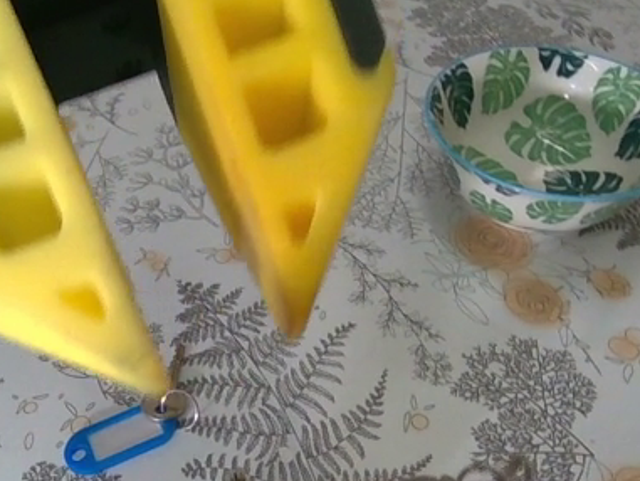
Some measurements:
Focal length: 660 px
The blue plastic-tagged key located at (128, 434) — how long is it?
About 44mm.
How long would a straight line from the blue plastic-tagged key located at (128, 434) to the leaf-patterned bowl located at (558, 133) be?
About 283mm.
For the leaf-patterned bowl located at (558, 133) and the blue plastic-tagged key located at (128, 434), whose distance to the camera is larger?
The leaf-patterned bowl.
